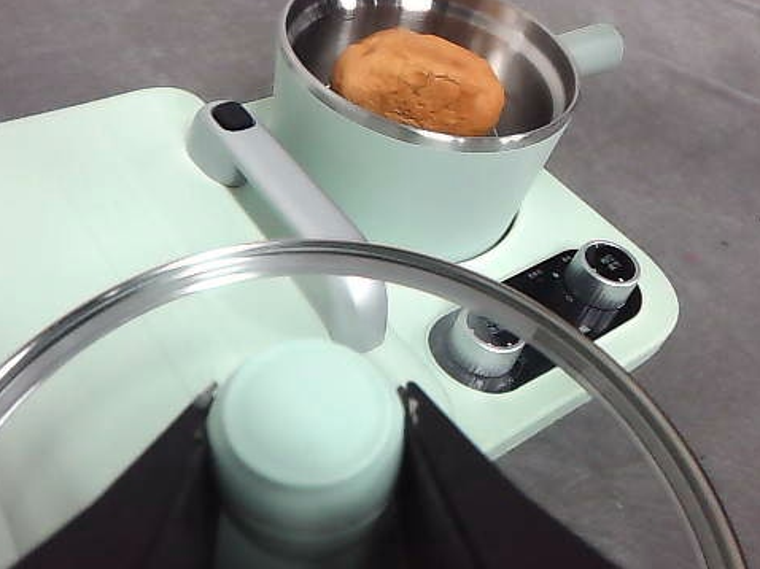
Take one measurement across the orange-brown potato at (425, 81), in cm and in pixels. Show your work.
True size ≈ 8.8 cm
Edges: (340, 55), (502, 105)
Size in the image = √((502 − 340)² + (105 − 55)²) = 170 px
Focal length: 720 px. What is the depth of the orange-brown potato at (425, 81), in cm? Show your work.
Depth = focal length × true size ÷ size in the image = 720 × 8.8 ÷ 170 = 37.3 cm
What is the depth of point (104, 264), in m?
0.314
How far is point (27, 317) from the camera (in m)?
0.291
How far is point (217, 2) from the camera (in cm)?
64.4
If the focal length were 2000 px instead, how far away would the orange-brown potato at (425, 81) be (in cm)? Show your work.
Depth = focal length × true size ÷ size in the image = 2000 × 8.8 ÷ 170 = 103.5 cm
